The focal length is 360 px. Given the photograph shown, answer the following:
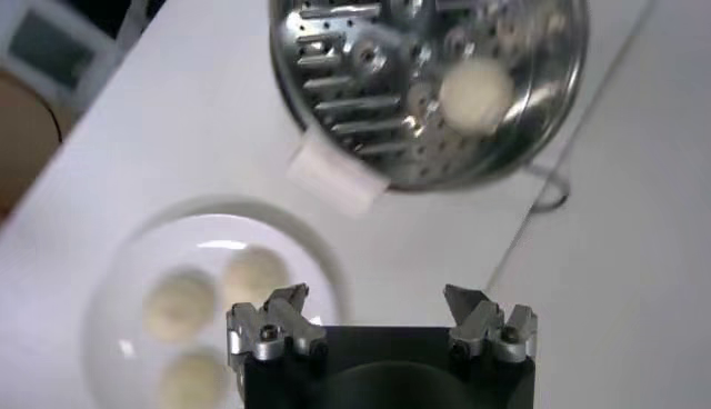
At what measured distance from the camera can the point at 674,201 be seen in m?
0.480

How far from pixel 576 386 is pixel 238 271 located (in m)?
0.459

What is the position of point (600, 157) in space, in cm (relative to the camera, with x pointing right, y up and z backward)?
(34.2, 6.9, -51.2)

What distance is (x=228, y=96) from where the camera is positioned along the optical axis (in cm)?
47.6

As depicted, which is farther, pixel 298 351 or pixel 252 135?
pixel 252 135

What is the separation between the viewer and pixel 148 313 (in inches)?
17.83

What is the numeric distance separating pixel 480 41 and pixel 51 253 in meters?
0.556

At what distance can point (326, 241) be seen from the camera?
1.631 ft

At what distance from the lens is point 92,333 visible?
17.56 inches

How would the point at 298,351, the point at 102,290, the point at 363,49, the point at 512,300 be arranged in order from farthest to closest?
the point at 512,300, the point at 102,290, the point at 363,49, the point at 298,351

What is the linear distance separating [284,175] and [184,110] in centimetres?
15.1

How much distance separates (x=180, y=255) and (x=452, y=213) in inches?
14.74

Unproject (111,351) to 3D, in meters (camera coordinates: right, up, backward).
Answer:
(-0.309, -0.181, -0.449)

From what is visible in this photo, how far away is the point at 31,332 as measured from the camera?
434 mm

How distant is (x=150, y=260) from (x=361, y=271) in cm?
27.2

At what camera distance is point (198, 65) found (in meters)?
0.470

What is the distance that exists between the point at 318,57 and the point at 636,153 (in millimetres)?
448

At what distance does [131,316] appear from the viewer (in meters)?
0.451

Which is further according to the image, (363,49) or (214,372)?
(214,372)

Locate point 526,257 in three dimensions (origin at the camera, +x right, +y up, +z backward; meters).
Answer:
(0.255, -0.078, -0.555)

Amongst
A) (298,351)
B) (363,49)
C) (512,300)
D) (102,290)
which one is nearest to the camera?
(298,351)

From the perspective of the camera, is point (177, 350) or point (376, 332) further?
point (177, 350)

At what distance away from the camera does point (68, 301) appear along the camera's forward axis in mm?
442
